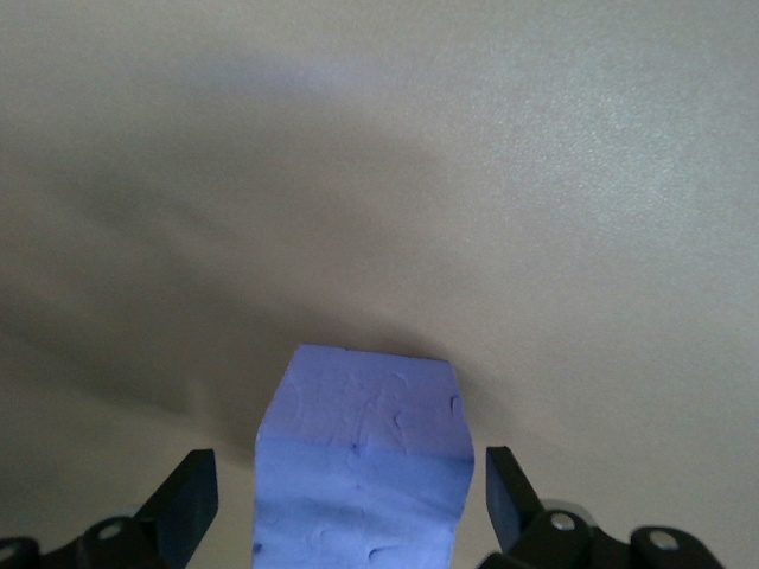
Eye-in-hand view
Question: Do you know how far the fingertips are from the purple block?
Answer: about 5.3 centimeters

